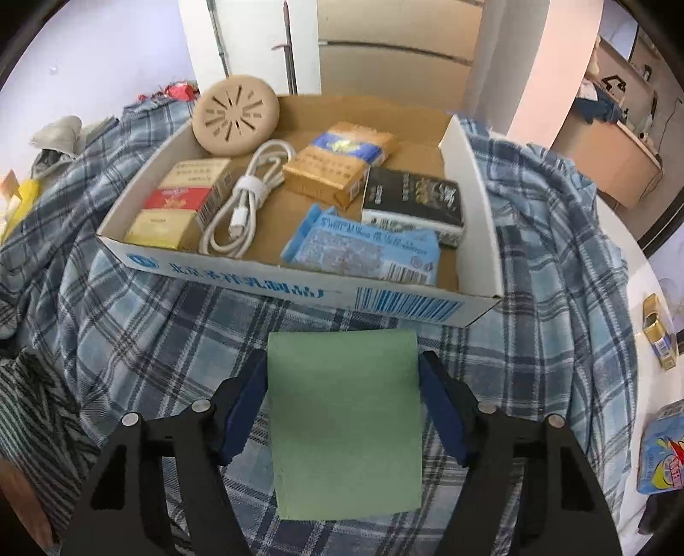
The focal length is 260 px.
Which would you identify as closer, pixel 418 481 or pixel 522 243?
pixel 418 481

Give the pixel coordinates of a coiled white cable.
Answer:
[248, 201]

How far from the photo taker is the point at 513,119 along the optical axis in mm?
731

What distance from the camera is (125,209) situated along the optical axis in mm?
134

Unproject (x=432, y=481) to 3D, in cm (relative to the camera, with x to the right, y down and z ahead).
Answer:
(4.5, 9.7, 9.7)

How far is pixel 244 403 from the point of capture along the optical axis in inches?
3.22

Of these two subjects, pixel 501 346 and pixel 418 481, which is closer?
pixel 418 481

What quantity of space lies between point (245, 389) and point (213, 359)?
0.181 ft

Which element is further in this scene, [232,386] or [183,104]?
[183,104]

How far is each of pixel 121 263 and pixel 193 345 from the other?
10.5cm

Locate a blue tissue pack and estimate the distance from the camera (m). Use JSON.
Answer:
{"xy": [364, 248], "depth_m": 0.124}

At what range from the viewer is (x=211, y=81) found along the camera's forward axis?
1106mm

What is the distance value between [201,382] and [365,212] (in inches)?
5.26

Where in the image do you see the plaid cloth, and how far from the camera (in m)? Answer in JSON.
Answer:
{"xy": [128, 325], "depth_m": 0.131}

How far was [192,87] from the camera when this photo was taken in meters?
1.907

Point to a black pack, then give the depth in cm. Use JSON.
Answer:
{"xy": [411, 201], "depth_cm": 15.0}

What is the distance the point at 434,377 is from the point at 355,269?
59 millimetres

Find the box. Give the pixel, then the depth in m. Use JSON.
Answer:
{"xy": [299, 286], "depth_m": 0.119}

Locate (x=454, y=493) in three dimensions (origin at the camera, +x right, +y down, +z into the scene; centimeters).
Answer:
(5.8, 10.6, 9.3)

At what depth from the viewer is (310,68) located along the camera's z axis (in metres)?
1.030

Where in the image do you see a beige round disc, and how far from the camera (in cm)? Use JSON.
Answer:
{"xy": [235, 113], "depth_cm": 18.3}

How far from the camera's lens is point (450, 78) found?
24.27 inches

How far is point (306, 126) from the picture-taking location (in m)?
0.217
